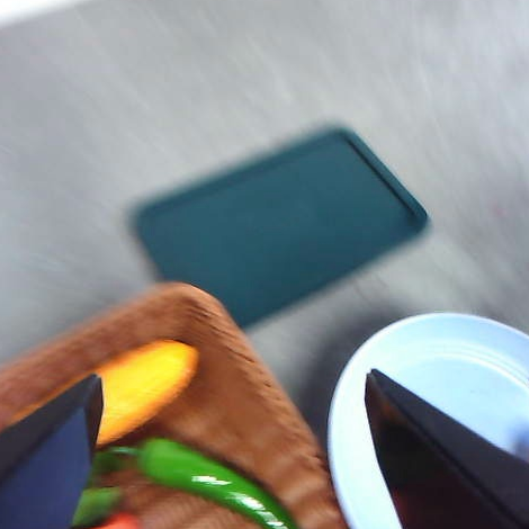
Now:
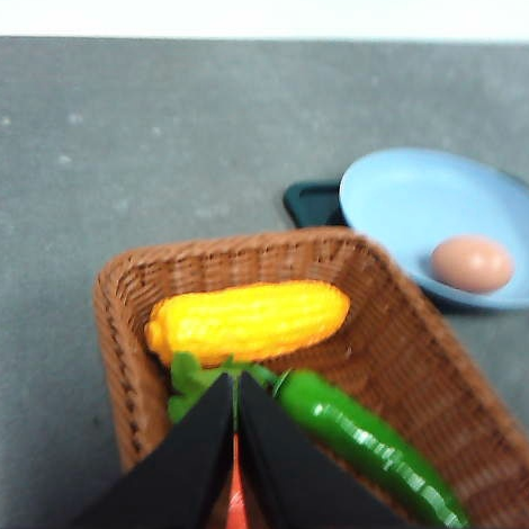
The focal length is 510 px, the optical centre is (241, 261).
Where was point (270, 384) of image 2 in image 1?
[134, 461]
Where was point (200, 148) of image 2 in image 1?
[39, 185]
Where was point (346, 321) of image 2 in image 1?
[197, 361]
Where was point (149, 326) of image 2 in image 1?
hidden
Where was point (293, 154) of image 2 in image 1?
[133, 162]
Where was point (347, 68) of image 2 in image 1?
[175, 15]
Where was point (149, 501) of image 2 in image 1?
on the gripper
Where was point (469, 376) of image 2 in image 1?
[284, 413]
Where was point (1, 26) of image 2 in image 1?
out of view
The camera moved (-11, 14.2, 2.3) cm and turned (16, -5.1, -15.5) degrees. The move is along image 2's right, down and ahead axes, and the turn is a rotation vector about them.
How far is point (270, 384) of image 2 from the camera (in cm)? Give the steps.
Match in image 1: (134, 461)
Lens distortion: small
Corrected for the turn = (134, 461) rotated by (-16, 5.1, 15.5) degrees = (91, 605)
Parallax in y = 605 - 384 = 221 px
Pixels from centre = 605 - 261 = 344 px
Depth = (focal length * move down - pixels from centre * move ahead) / parallax = (510 * 14.2 - 344 * 2.3) / 221 = (7242 - 791.2) / 221 = 6450.8 / 221 = 29.2 cm
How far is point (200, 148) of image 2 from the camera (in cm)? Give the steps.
Match in image 1: (39, 185)
Lens distortion: small
Corrected for the turn = (39, 185) rotated by (-16, 5.1, 15.5) degrees = (100, 284)
Parallax in y = 284 - 148 = 136 px
Pixels from centre = 284 - 261 = 23 px
Depth = (focal length * move down - pixels from centre * move ahead) / parallax = (510 * 14.2 - 23 * 2.3) / 136 = (7242 - 52.9) / 136 = 7189.1 / 136 = 52.9 cm
